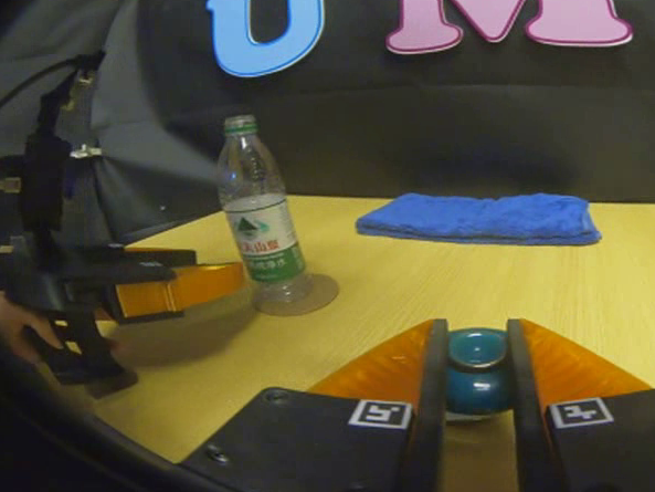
1. How far into the scene is the point at column 652, row 317, counting from the camera (inches)? Just the number.
7.1
2. how far away is the point at column 548, row 44 from the camera in this shot
(in inches) Just the number.
12.6
3. how far apart the point at column 281, row 237 and the point at column 593, row 17
(in inches) Just the number.
21.2
4. Let me know whether the point at column 593, row 17 is farther from the camera than 5 inches.
yep
